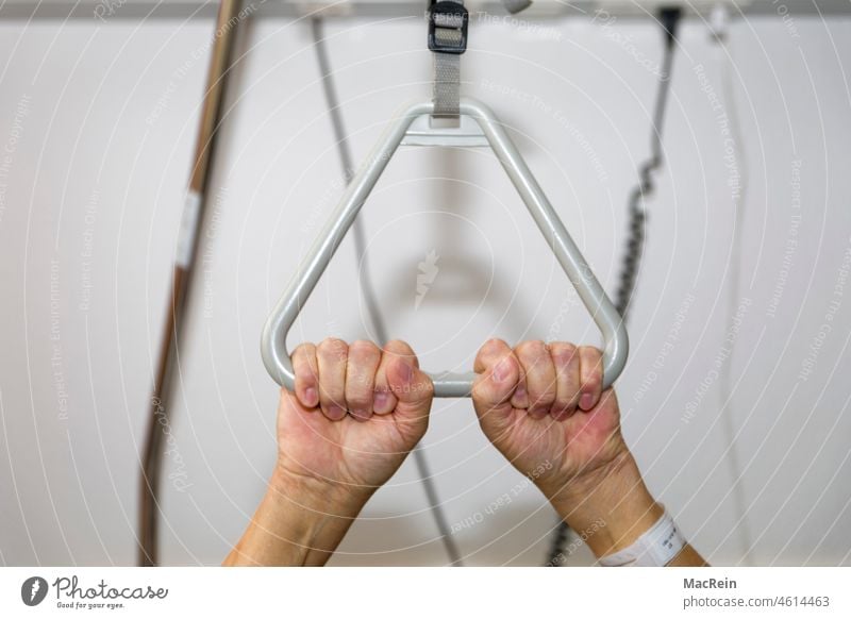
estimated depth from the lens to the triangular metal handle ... 85.8 cm
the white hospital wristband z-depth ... 93.0 cm
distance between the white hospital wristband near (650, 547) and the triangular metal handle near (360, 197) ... 34.9 cm
